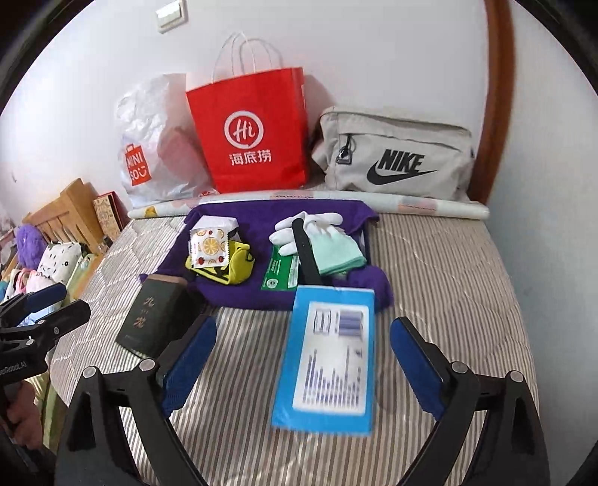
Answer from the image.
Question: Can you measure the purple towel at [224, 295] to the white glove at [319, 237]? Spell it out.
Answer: Fifteen centimetres

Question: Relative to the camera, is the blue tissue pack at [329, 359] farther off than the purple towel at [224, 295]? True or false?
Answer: False

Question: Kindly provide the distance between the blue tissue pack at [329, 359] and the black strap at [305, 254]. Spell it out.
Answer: Sixteen centimetres

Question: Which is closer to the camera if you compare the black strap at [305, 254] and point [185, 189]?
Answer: The black strap at [305, 254]

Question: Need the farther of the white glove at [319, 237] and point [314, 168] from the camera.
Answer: Point [314, 168]

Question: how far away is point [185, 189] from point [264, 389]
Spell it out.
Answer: Forty-six centimetres

